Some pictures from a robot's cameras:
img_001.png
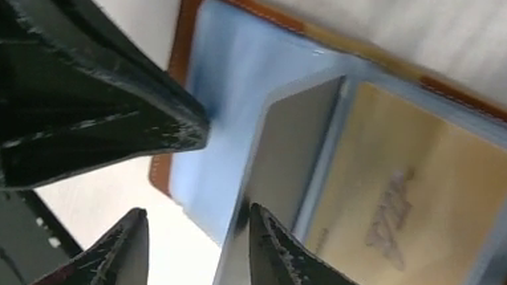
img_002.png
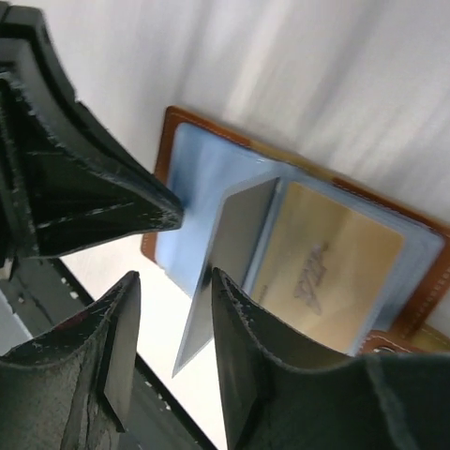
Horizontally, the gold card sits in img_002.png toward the right.
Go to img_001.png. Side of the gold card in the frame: right.
